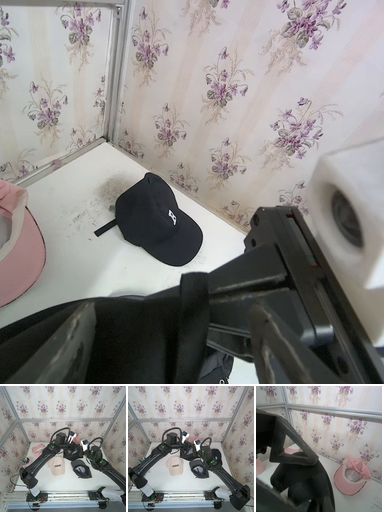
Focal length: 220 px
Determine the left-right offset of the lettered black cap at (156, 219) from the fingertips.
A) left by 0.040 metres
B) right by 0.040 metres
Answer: A) left by 0.040 metres
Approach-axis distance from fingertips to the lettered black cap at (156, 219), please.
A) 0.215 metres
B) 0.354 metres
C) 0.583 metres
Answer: B) 0.354 metres
